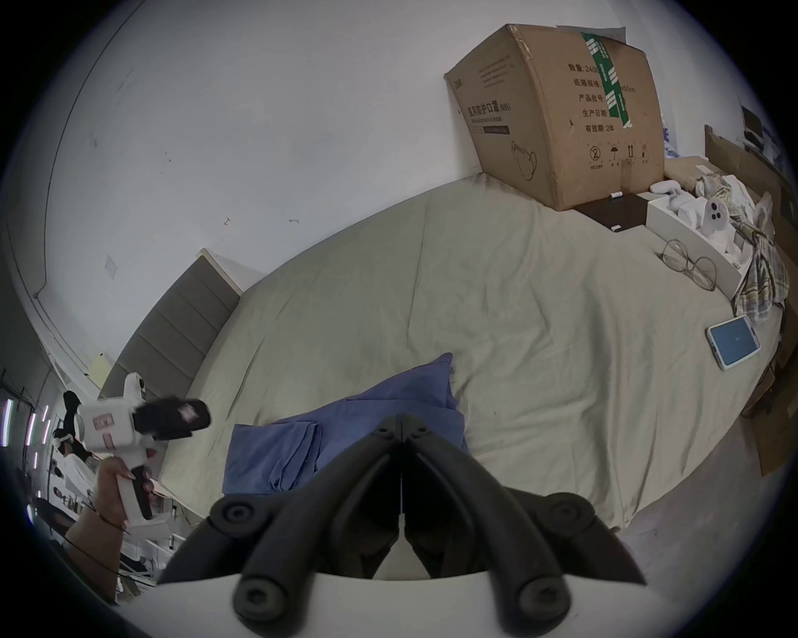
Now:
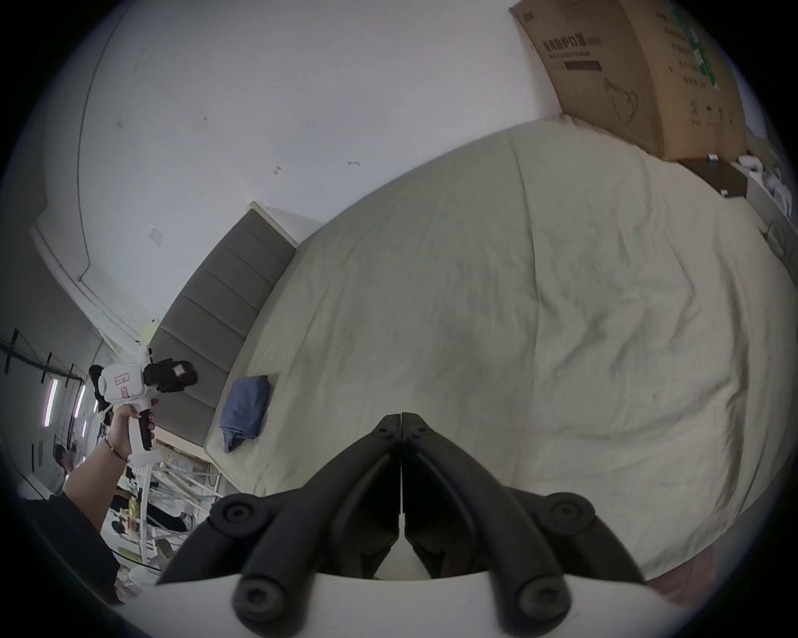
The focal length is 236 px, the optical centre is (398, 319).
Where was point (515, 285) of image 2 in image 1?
[394, 337]
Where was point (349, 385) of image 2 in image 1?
[276, 416]
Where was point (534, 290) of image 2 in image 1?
[407, 340]
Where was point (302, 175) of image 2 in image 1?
[248, 228]
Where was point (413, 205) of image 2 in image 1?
[337, 266]
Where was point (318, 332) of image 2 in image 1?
[255, 375]
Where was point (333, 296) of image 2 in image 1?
[268, 345]
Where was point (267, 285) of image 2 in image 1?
[213, 331]
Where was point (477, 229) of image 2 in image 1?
[378, 291]
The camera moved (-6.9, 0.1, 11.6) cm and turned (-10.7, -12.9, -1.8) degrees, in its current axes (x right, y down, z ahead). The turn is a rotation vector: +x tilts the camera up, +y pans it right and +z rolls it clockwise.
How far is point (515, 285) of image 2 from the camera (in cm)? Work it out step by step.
Match in image 1: (394, 337)
Lens distortion: too large to triangulate
Depth ~ 28.7 cm
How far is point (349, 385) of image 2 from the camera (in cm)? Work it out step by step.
Match in image 1: (276, 416)
Lens distortion: too large to triangulate
Depth ~ 35.7 cm
